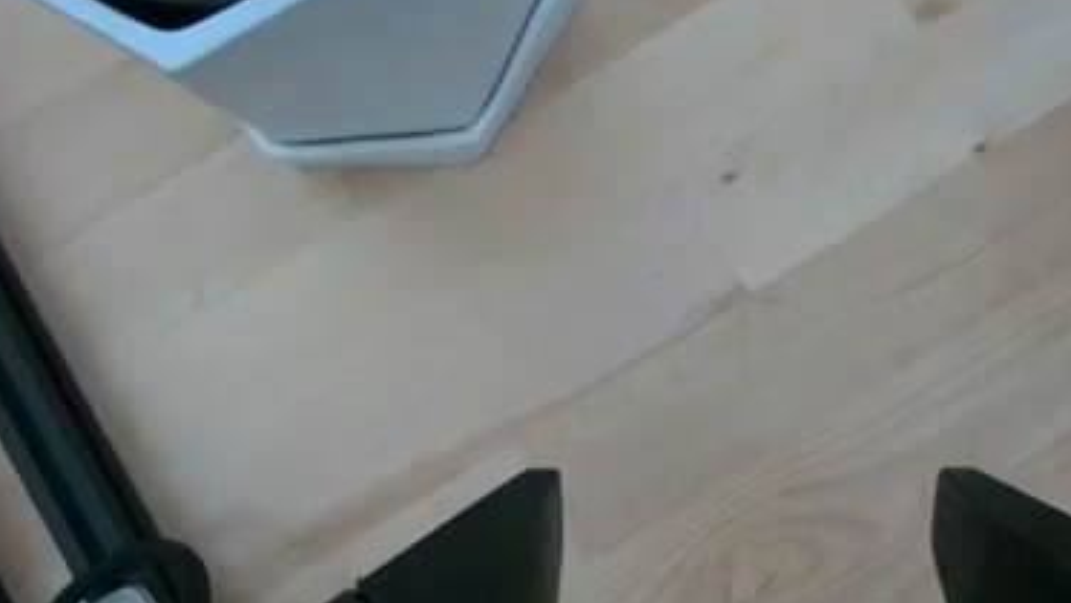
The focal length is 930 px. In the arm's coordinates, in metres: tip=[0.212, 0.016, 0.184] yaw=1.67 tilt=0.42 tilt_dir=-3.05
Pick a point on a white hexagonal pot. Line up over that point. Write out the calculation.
White hexagonal pot: at (371, 58)
Where the gripper would land: (701, 459)
Offset right in the image ≈ -0.084 m
Offset up in the image ≈ 0.100 m
Image right, in the arm's axes = (cos(yaw), sin(yaw)) = (cos(1.67), sin(1.67)) = (-0.099, 0.995)
Image up, in the arm's axes = (-sin(yaw), cos(yaw)) = (-0.995, -0.099)
Move = offset right × image right + offset up × image up = -0.084 × (-0.099, 0.995) + 0.100 × (-0.995, -0.099) = (-0.091, -0.093) m
New position = tip + move = (0.212, 0.016) + (-0.091, -0.093) = (0.121, -0.077) m
Length of the move = √((-0.091)² + (-0.093)²) = 0.130 m
Lined up already (within 0.02 m)? 0.130 ≥ 0.02, so no
